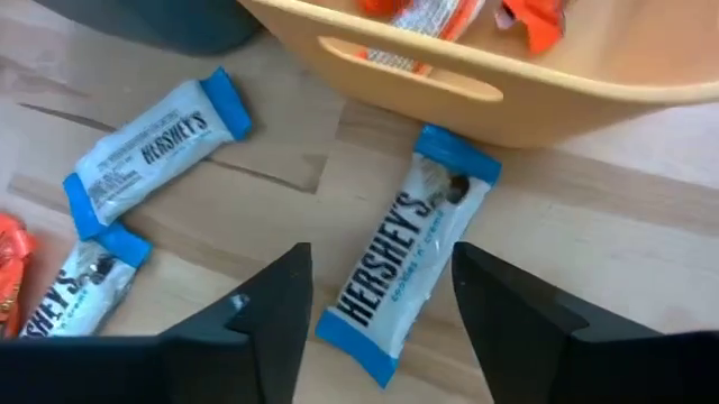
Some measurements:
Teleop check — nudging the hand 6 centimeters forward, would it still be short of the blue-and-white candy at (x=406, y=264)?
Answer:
No
